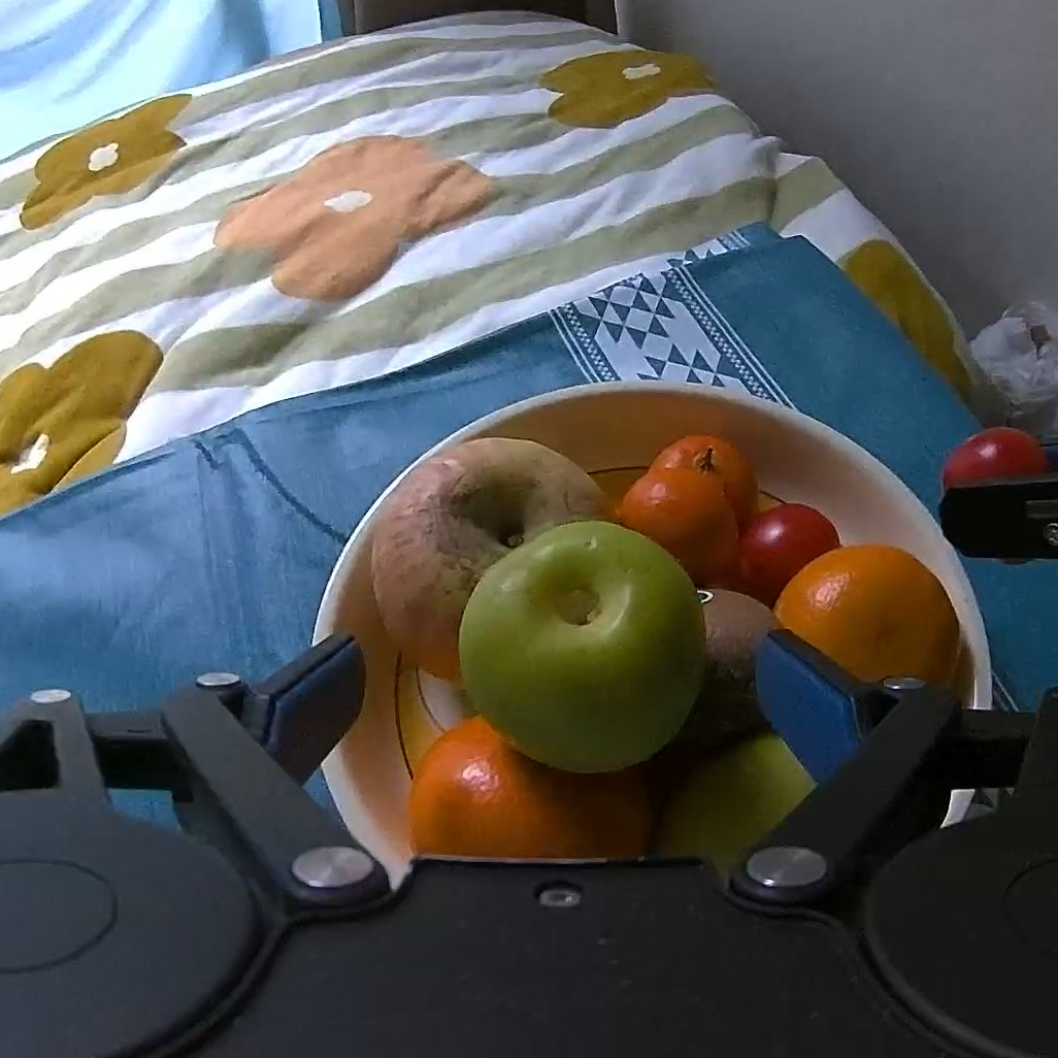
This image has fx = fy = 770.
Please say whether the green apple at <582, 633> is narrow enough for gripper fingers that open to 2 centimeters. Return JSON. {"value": false}
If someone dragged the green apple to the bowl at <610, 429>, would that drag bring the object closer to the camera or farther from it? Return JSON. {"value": "farther"}
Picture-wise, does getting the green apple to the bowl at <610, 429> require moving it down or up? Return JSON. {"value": "up"}
